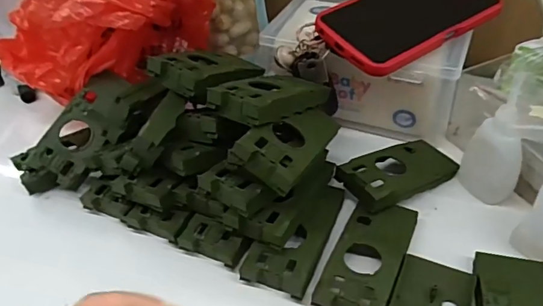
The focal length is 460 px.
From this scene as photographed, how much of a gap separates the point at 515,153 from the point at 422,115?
92 mm

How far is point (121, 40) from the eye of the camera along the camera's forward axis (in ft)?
1.272

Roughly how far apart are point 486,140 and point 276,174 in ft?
0.558

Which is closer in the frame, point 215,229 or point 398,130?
point 215,229

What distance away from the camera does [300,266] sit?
31.3cm

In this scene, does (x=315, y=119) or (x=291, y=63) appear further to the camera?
(x=291, y=63)

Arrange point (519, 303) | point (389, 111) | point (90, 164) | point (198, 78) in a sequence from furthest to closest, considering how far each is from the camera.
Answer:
point (389, 111), point (90, 164), point (198, 78), point (519, 303)

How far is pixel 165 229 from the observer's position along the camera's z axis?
34.7cm

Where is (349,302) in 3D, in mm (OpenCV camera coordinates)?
(49, 95, 291)

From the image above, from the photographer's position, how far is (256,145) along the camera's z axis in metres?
0.298

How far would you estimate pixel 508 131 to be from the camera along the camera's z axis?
1.080 ft

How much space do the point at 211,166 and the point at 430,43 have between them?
20.7 centimetres

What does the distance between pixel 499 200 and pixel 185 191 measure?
0.249 metres

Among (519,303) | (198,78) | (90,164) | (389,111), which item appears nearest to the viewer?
(519,303)

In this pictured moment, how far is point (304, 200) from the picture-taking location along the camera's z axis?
343mm

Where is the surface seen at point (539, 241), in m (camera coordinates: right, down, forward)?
(0.185, 0.061, 0.316)

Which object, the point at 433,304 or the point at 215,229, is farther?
the point at 215,229

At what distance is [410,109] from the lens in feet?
1.349

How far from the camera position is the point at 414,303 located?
308 mm

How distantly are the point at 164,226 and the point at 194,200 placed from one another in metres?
0.032

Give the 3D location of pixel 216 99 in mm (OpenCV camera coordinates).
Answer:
(-38, -38, 320)

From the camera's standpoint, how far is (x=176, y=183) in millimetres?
347

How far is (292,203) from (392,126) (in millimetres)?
150
